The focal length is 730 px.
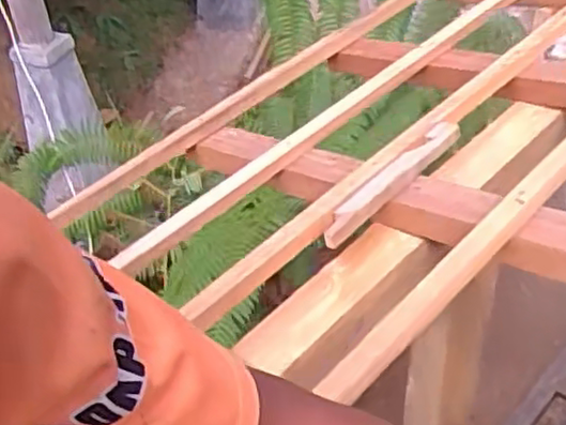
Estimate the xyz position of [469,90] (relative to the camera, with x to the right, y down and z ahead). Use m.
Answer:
(0.275, -0.180, 1.087)

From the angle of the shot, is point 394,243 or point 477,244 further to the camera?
point 394,243

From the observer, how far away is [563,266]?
775 millimetres

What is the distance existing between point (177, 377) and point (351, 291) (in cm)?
56.6

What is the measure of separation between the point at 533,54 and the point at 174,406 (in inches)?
38.78

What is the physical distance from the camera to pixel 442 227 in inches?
35.21

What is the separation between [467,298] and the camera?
121.1 centimetres

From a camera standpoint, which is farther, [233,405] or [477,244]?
[477,244]

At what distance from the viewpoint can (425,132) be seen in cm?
98.7

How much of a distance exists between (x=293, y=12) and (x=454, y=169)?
1.624 m

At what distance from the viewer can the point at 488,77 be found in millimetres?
1122

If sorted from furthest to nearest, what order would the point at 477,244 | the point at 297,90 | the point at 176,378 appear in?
the point at 297,90
the point at 477,244
the point at 176,378

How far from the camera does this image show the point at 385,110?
250.7 cm

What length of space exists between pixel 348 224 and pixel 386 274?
82 millimetres

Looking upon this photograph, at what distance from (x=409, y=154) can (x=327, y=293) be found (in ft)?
0.718

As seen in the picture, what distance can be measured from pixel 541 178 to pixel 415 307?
0.248m

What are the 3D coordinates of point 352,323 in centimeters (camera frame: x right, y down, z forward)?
(8.5, 13.6, 88.4)

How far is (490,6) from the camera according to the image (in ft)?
4.517

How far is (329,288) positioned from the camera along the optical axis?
34.64 inches

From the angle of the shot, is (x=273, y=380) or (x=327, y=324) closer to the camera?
(x=273, y=380)

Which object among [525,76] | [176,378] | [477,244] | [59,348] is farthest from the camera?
[525,76]

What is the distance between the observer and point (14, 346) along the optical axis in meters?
0.254

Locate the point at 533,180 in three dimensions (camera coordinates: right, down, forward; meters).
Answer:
(0.288, -0.037, 0.842)
